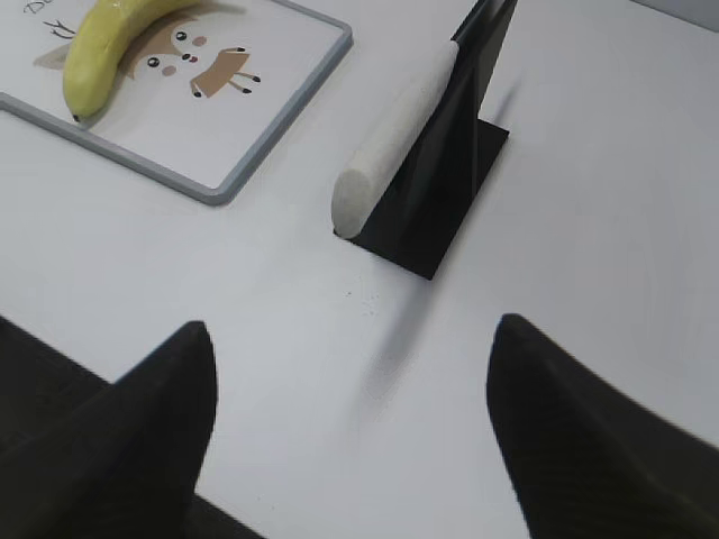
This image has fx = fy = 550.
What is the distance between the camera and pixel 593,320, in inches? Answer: 14.8
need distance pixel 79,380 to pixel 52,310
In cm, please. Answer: 5.0
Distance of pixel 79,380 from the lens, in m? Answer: 0.335
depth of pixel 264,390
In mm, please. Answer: 336
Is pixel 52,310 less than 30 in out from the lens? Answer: Yes
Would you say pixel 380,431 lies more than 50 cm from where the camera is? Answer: No
